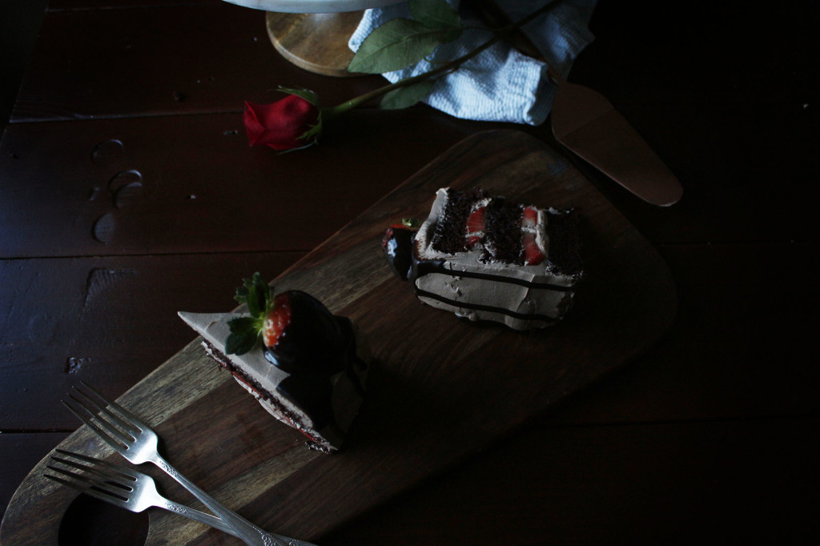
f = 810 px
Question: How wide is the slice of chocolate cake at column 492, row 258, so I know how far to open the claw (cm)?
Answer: Around 7.0 cm, I'd say.

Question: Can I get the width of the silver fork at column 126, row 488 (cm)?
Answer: I'd estimate 2.1 cm.

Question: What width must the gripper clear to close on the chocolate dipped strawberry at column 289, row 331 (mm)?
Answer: That'd be about 38 mm.

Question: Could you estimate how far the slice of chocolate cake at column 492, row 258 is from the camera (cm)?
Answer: Around 44.7 cm.

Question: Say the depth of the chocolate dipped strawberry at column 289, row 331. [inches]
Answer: 15.1 in, roughly.

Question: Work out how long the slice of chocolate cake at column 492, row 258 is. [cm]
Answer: 11.4 cm or so.

